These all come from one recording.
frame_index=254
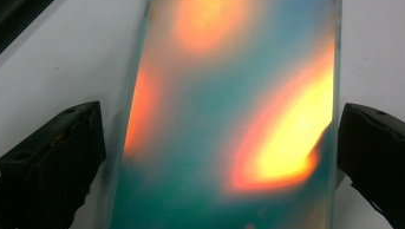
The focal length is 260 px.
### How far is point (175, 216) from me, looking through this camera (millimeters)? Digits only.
85

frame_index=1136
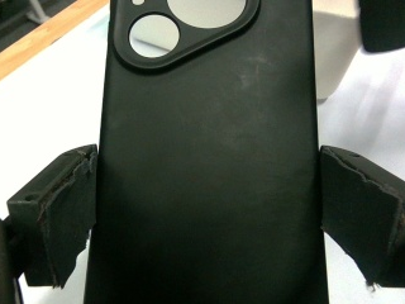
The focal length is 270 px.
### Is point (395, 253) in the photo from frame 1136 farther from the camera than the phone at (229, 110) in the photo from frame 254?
No.

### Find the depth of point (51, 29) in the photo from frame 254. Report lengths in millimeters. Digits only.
101

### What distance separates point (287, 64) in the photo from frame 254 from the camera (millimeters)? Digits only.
100

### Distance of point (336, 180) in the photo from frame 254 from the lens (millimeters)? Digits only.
94

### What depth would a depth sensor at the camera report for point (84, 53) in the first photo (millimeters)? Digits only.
100

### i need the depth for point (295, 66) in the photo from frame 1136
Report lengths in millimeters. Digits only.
100

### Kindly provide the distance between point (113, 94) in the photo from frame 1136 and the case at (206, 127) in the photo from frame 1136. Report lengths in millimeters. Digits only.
37

